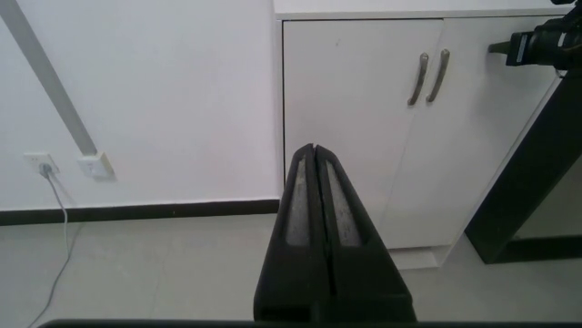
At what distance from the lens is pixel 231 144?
37.28 inches

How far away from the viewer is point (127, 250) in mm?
1044

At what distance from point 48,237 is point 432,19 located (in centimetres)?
134.9

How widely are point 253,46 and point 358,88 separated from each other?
355 mm

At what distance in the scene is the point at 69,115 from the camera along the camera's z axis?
83.1 centimetres

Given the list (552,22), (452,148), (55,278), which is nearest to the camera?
(552,22)

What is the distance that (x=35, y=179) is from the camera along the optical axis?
0.990 meters

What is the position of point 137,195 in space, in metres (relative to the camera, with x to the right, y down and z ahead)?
(-0.540, 0.100, 1.059)

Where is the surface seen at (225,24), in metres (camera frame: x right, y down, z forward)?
(-0.155, -0.345, 0.722)

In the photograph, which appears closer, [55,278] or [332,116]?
[332,116]

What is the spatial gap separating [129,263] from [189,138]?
0.486 meters

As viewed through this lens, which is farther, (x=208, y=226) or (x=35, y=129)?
(x=208, y=226)

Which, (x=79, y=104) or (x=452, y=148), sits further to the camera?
(x=79, y=104)

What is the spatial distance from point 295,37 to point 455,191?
21.97 inches

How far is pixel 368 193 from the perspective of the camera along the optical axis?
716mm

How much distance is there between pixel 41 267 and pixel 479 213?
1490mm

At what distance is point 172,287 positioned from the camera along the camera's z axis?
0.953m

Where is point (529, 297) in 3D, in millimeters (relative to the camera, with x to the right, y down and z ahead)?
(764, 415, 948)

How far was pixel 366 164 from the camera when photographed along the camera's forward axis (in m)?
0.653

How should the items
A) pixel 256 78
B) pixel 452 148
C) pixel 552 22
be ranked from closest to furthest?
pixel 552 22 → pixel 452 148 → pixel 256 78

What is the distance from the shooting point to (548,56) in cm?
42.1

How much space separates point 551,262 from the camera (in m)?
1.030

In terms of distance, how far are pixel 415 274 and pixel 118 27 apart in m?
1.111
